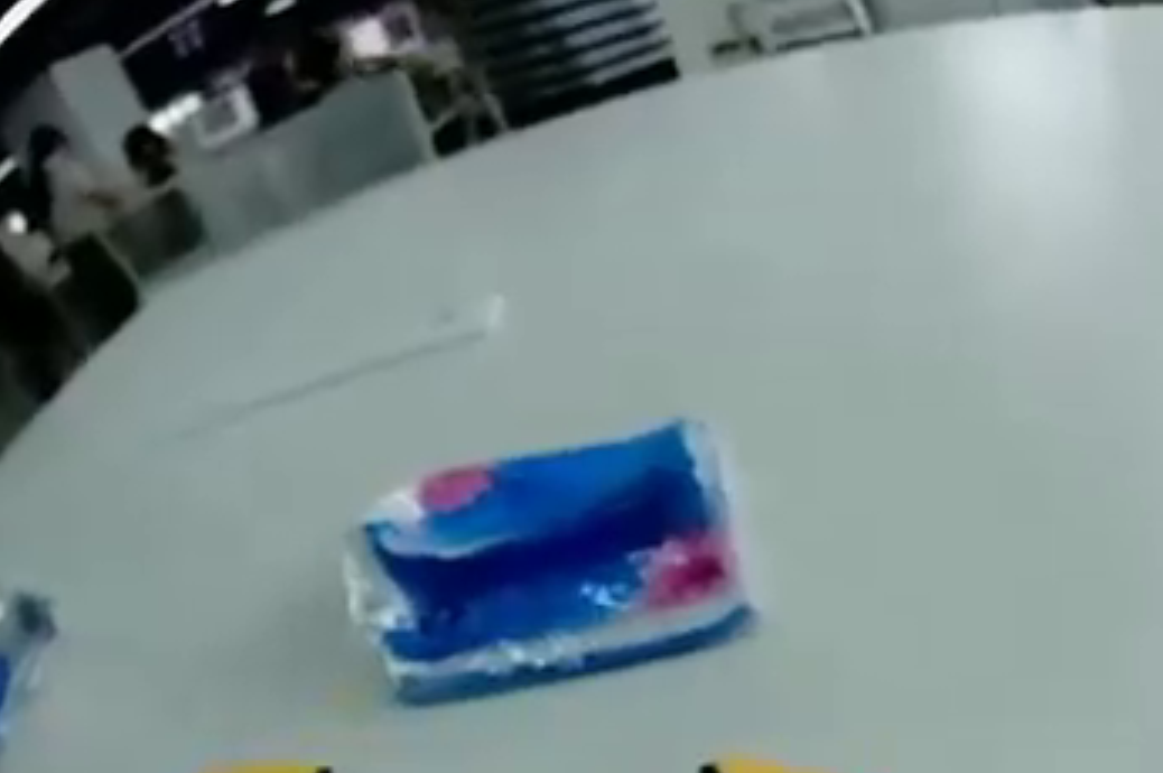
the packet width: 14.2 cm
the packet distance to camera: 24.5 cm
